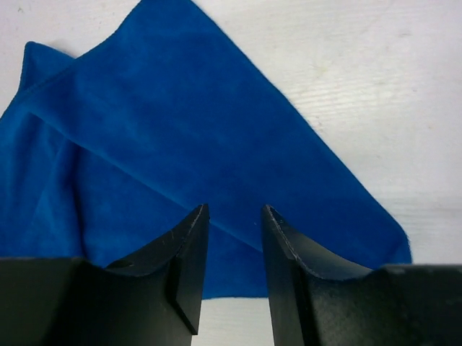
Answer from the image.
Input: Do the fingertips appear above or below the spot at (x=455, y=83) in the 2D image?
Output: In the 2D image, the fingertips are below the spot at (x=455, y=83).
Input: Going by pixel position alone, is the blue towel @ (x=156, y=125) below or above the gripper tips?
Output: In the 2D image, the blue towel @ (x=156, y=125) is above the gripper tips.
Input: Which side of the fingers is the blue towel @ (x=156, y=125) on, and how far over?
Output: Compared with the fingertips, the blue towel @ (x=156, y=125) sits off to the side by 0.068 m to the left.
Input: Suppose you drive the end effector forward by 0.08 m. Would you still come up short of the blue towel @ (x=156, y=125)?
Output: Yes.
